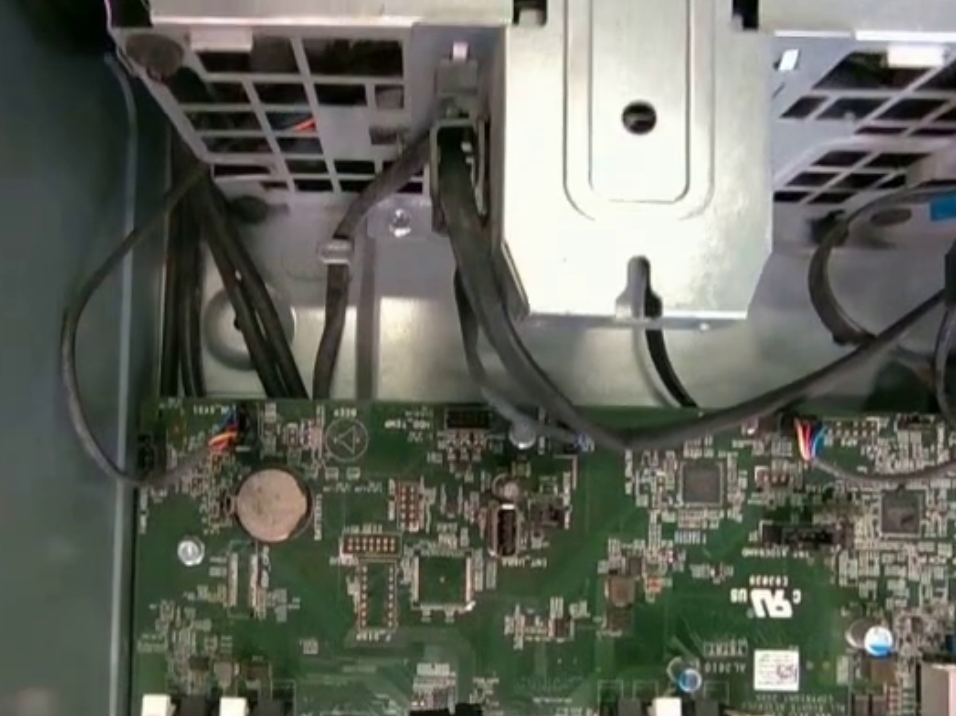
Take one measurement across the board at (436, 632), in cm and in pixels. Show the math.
Real size ≈ 23.4 cm
Endpoints: (134, 624), (949, 647)
Apparent size = √((949 - 134)² + (647 - 624)²) = 815 px
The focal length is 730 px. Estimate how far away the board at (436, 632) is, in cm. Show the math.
Distance from the camera = focal length · real size / apparent size = 730 · 23.4 / 815 = 21.0 cm
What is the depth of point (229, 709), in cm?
18.9
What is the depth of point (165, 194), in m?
0.213
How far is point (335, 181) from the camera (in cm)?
20.9
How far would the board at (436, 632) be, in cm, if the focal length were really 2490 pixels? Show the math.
Distance from the camera = focal length · real size / apparent size = 2490 · 23.4 / 815 = 71.5 cm
